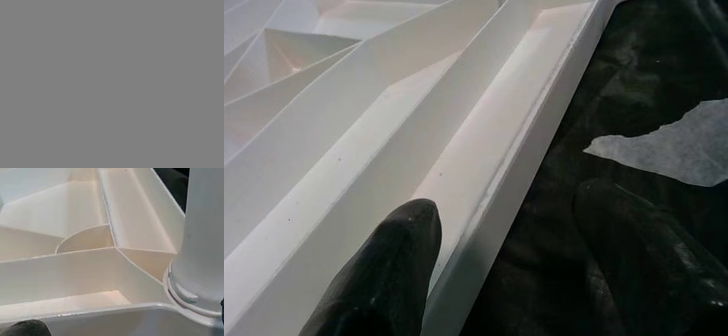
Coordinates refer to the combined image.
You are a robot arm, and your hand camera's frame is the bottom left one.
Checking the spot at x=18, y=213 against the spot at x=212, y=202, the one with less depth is the spot at x=212, y=202.
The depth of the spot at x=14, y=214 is 12.0 inches.
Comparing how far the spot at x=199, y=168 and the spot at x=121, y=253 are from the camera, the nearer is the spot at x=199, y=168.
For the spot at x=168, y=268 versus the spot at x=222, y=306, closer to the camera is the spot at x=222, y=306.
